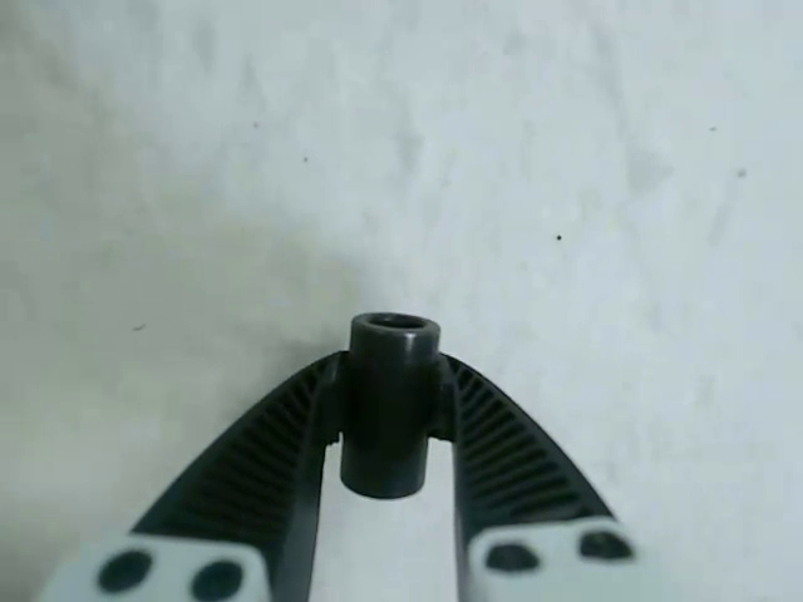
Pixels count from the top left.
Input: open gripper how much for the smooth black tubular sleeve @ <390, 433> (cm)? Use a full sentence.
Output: Width-wise, the smooth black tubular sleeve @ <390, 433> comes in at 1.9 cm.
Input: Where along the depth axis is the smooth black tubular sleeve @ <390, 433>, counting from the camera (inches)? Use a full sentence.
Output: Seen from the camera, the smooth black tubular sleeve @ <390, 433> lies at a depth of 4.7 in.
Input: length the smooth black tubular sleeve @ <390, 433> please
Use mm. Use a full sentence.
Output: The true length of the smooth black tubular sleeve @ <390, 433>, not its pixel size, is 40 mm.
